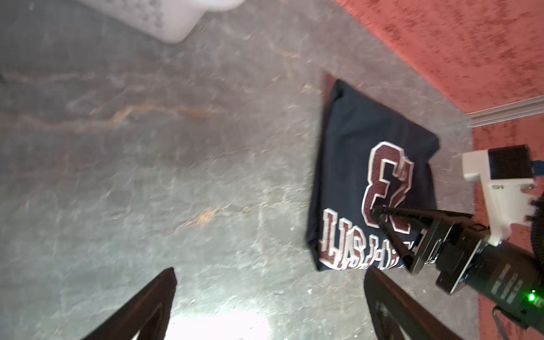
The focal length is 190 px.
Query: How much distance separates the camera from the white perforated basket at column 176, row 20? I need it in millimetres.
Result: 152 millimetres.
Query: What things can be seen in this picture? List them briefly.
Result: folded dark garment, robot arm, white plastic object, gripper fingers, grey marbled surface, red surface
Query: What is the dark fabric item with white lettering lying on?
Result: It is lying on a grey marbled surface.
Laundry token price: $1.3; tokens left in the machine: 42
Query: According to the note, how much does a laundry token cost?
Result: A laundry token costs $1.3.
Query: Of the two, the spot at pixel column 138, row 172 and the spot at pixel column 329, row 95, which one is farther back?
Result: The spot at pixel column 329, row 95.
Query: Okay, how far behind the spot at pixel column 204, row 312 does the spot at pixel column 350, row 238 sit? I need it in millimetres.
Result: 59 millimetres.
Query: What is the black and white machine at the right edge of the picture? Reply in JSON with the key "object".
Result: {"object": "robot arm"}
